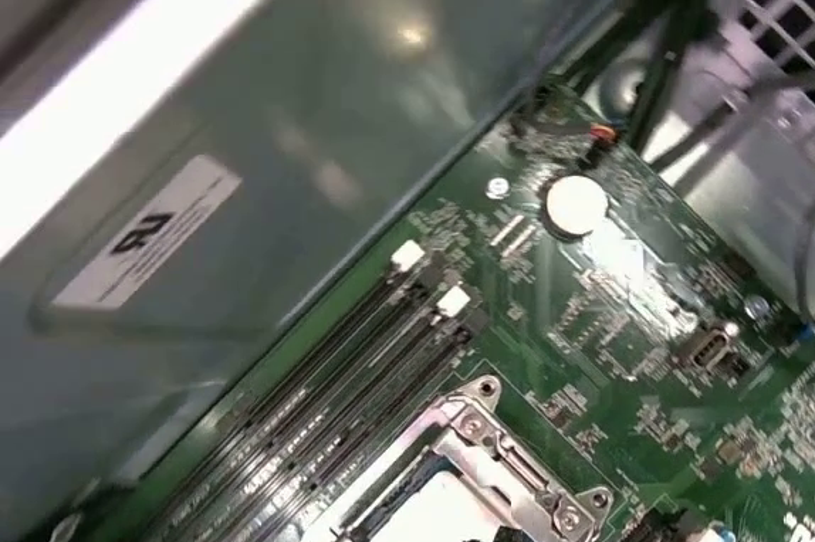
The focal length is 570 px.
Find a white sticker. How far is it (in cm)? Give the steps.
Location: (203, 186)
Opposite edges: (82, 307), (221, 166)
Size in the image = sqrt((221 - 82)^2 + (307 - 166)^2) = 198 px
Physical size: about 3.0 cm
Depth = focal length * physical size / size in the image = 570 * 3.0 / 198 = 8.6 cm
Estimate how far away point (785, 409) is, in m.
0.201
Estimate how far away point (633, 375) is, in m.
0.199
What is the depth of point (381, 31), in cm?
8.8
